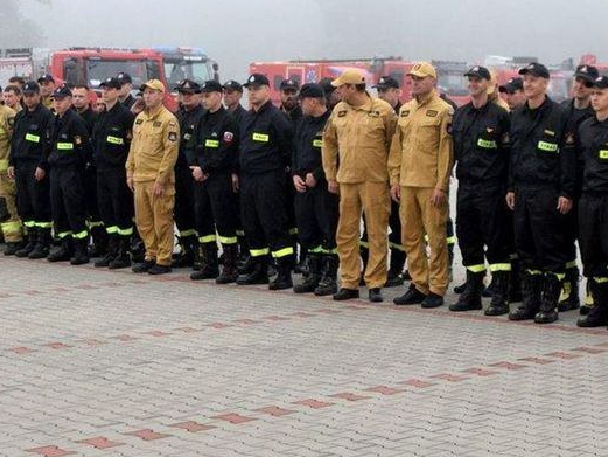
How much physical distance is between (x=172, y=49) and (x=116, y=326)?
838 inches

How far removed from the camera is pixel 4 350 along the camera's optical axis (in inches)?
368

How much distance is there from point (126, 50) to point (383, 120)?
775 inches

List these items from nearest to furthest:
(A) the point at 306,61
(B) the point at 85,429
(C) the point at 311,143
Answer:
1. (B) the point at 85,429
2. (C) the point at 311,143
3. (A) the point at 306,61

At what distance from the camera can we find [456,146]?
11048 millimetres

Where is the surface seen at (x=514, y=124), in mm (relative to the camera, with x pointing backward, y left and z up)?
(-10635, -1652, 817)

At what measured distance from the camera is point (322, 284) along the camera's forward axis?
11991mm

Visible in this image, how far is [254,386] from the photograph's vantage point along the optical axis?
7.93 m

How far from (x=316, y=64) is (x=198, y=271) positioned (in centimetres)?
2173

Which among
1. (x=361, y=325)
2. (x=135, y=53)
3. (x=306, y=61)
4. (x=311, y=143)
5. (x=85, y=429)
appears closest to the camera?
(x=85, y=429)

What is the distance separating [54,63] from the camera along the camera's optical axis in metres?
29.2

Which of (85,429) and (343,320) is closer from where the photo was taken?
(85,429)

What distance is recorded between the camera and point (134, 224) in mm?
13979

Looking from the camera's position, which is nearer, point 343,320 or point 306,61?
point 343,320

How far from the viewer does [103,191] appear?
13.9 meters

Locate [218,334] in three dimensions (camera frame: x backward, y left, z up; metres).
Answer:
(-9.78, 0.60, -0.75)

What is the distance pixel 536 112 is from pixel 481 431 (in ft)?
13.9

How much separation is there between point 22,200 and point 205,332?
5.63 meters

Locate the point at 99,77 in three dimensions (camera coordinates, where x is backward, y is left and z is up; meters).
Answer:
(-29.32, 4.35, 3.22)

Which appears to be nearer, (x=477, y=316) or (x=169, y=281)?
(x=477, y=316)

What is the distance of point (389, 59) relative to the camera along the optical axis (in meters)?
34.4

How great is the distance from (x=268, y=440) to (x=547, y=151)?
175 inches

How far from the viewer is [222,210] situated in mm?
12711
